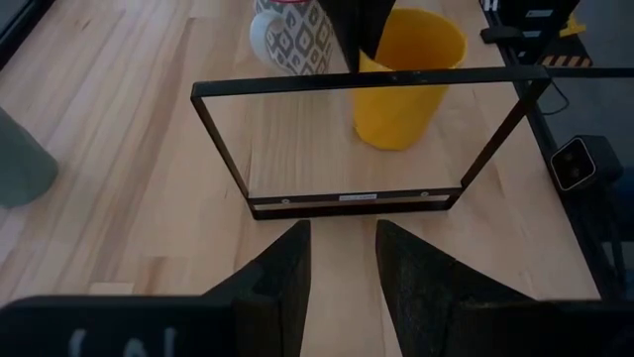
After the wrist spins the camera half a turn around its viewing axis, where would the handle at (267, 19) be relative to the yellow-patterned mug at (423, 43): left or right?
A: left
B: right
B
Drawing a vertical divider line midway between the grey-patterned white mug at (291, 26) and the yellow-patterned mug at (423, 43), which side of it is the yellow-patterned mug at (423, 43) on, left or right?
A: left
B: right
B
